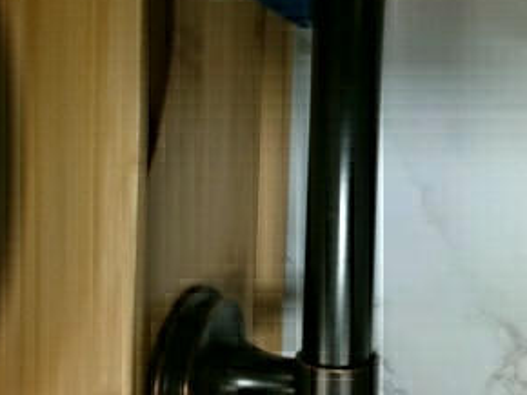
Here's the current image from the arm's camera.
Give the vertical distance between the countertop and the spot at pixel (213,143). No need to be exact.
roughly 7cm

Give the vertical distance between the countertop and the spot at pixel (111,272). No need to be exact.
roughly 13cm

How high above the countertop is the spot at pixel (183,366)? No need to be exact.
roughly 10cm

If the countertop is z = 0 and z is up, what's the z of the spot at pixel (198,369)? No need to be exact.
roughly 10cm

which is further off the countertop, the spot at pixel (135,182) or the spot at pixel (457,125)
the spot at pixel (135,182)

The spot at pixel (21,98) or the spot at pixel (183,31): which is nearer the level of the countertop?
the spot at pixel (183,31)

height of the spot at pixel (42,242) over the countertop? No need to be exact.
roughly 13cm

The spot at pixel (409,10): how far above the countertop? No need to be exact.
roughly 0cm

